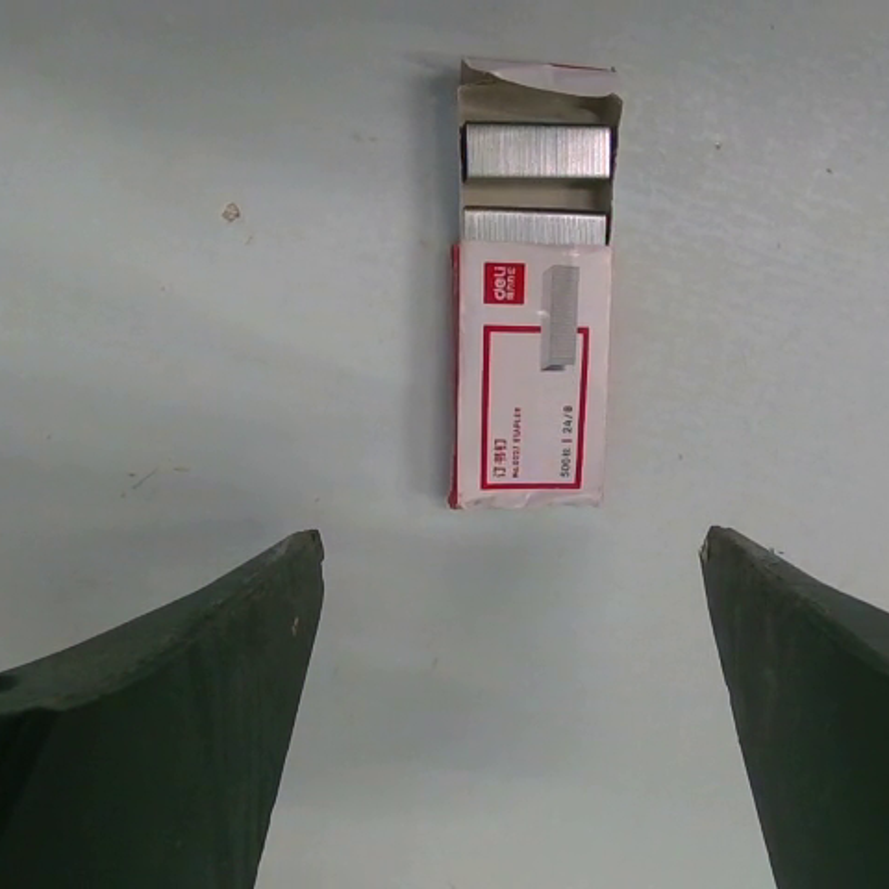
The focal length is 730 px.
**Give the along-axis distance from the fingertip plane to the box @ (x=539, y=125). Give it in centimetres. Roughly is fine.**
Approximately 9 centimetres

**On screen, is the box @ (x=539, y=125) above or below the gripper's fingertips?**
Above

